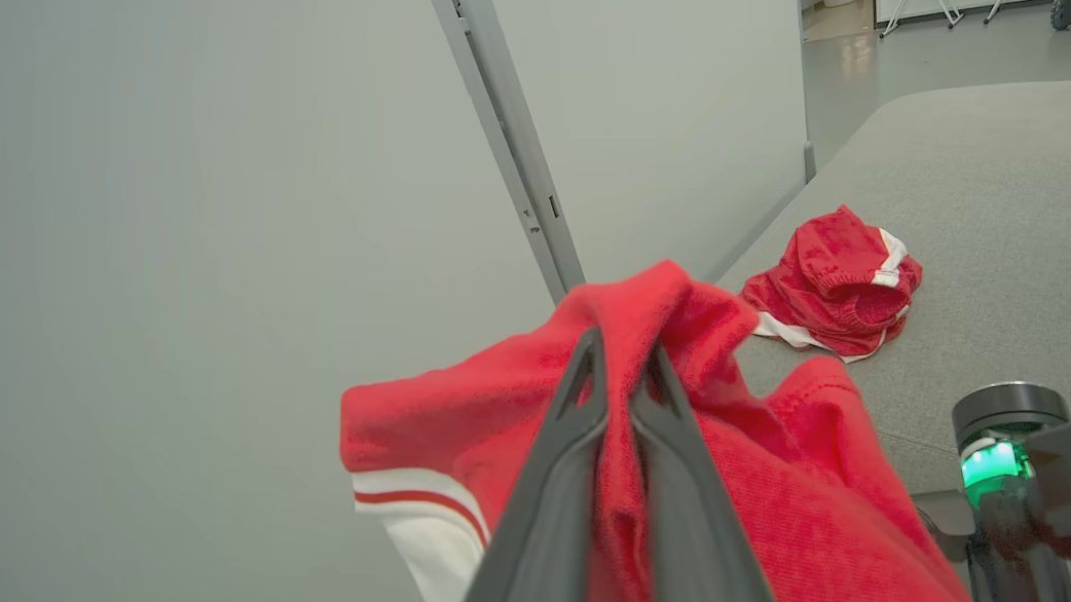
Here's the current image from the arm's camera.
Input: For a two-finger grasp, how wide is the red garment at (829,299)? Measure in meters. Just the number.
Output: 0.174
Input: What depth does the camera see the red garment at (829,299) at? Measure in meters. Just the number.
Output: 0.512
